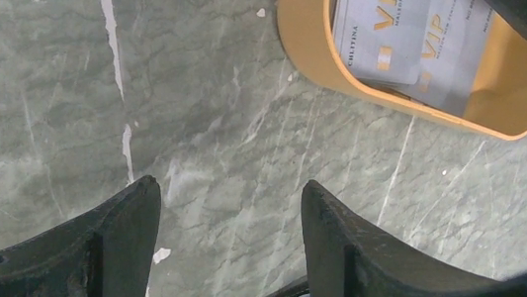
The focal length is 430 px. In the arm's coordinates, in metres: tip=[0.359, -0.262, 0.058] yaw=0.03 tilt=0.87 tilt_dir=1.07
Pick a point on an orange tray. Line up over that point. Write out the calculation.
Orange tray: pixel (514, 87)
Going straight down, the gripper lands at: (176, 157)
Gap right in the image ≈ 0.219 m
Gap up in the image ≈ 0.028 m
Image right, in the arm's axes = (cos(yaw), sin(yaw)) = (cos(0.03), sin(0.03)) = (1.000, 0.030)
Image up, in the arm's axes = (-sin(yaw), cos(yaw)) = (-0.030, 1.000)
Move = gap right × image right + gap up × image up = 0.219 × (1.000, 0.030) + 0.028 × (-0.030, 1.000) = (0.218, 0.035) m
New position = tip + move = (0.359, -0.262) + (0.218, 0.035) = (0.577, -0.227) m
Distance to move = √(0.218² + 0.035²) = 0.221 m
Lined up already (within 0.02 m)? 0.221 ≥ 0.02, so no
